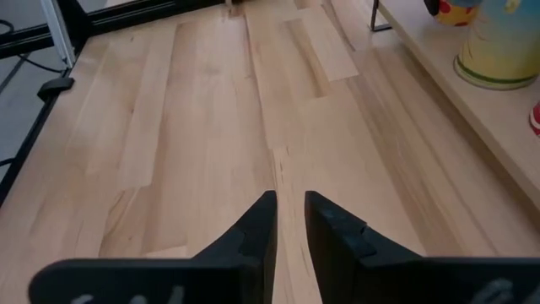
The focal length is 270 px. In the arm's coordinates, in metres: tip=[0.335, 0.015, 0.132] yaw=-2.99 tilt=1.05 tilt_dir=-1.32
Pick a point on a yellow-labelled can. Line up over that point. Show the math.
Yellow-labelled can: pixel (506, 42)
Where the gripper would land: (311, 288)
Offset right in the picture ~ 0.178 m
Offset up in the picture ~ 0.156 m
Picture right, in the arm's axes = (cos(yaw), sin(yaw)) = (cos(-2.99), sin(-2.99)) = (-0.989, -0.151)
Picture up, in the arm's axes = (-sin(yaw), cos(yaw)) = (0.151, -0.989)
Move = offset right * picture right + offset up * picture up = 0.178 * (-0.989, -0.151) + 0.156 * (0.151, -0.989) = (-0.152, -0.181) m
New position = tip + move = (0.335, 0.015) + (-0.152, -0.181) = (0.183, -0.166) m
Distance to move = sqrt((-0.152)**2 + (-0.181)**2) = 0.236 m
Lined up already (within 0.02 m)? 0.236 >= 0.02, so no
